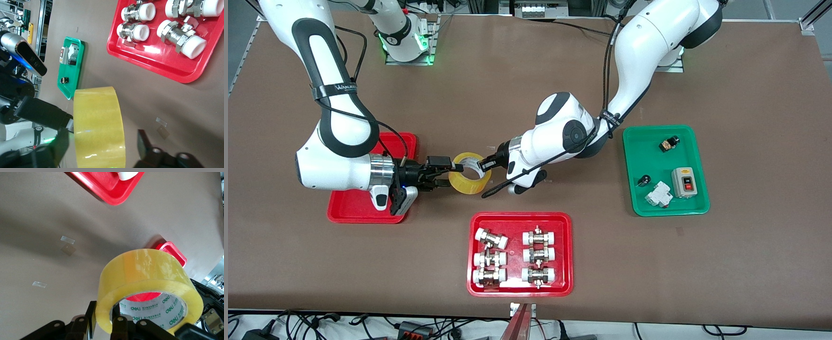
In this camera frame, the fingers aim at the tape @ (98,126) once they move up.
The arm's lateral step to align the jaws with the tape @ (98,126) is 0.4 cm left.
